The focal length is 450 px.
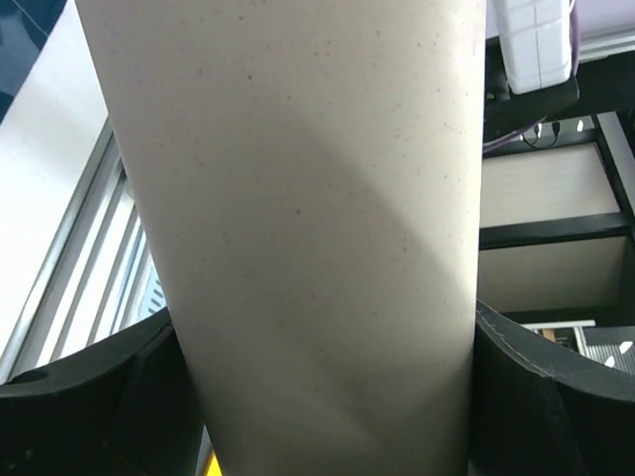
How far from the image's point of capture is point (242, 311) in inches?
3.32

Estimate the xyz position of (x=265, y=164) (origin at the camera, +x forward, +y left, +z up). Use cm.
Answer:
(7.3, 0.8, 1.2)

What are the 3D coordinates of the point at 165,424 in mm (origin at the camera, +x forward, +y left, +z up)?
(99, 33, -41)

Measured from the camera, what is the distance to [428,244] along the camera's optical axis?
83 mm

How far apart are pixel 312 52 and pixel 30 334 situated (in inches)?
14.84

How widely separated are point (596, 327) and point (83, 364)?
445.8 centimetres

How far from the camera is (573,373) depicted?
72mm

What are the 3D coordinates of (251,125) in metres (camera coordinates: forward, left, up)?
(0.071, 0.010, 0.018)

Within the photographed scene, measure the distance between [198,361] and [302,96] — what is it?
6.0 centimetres

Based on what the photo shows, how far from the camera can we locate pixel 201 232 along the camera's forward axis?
80mm

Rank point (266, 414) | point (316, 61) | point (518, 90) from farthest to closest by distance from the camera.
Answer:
point (518, 90), point (266, 414), point (316, 61)

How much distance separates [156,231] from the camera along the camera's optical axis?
87mm

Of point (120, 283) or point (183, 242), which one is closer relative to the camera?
point (183, 242)

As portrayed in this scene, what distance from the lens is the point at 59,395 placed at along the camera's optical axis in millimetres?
61

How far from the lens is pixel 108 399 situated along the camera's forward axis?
7.4 centimetres

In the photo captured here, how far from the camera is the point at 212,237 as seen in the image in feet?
0.262

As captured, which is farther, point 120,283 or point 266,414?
point 120,283

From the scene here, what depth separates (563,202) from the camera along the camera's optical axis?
4.159 metres

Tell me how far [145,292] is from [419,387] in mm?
436

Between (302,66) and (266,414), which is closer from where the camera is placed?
(302,66)

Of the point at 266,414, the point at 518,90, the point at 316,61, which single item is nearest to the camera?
the point at 316,61

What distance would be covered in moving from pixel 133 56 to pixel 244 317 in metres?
0.049

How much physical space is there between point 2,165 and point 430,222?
37.3 cm
